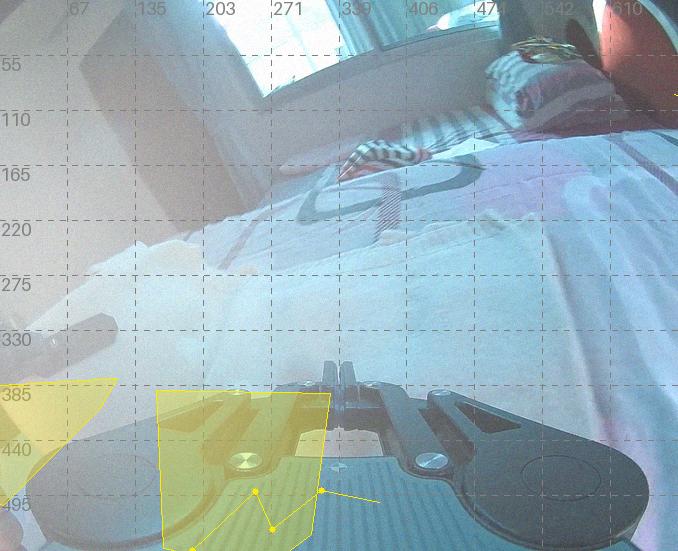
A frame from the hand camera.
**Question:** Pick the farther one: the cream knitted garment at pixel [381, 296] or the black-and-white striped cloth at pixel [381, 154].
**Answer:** The black-and-white striped cloth.

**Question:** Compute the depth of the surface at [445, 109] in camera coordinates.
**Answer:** 1543 mm.

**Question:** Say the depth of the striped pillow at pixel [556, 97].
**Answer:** 806 mm.

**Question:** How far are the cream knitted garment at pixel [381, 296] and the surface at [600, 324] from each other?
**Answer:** 158 mm.

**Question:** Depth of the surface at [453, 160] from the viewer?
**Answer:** 371 mm.

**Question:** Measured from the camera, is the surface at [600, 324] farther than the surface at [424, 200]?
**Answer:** No.

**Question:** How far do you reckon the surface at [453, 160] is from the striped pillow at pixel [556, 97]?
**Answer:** 979 mm.

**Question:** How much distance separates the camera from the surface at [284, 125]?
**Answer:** 1806 mm.

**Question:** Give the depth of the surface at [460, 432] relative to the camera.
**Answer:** 65 mm.

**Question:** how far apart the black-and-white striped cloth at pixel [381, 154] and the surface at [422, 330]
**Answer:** 767 mm.

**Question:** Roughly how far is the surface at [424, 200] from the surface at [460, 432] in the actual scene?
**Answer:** 297 mm.

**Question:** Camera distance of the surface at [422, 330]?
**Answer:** 197 mm.

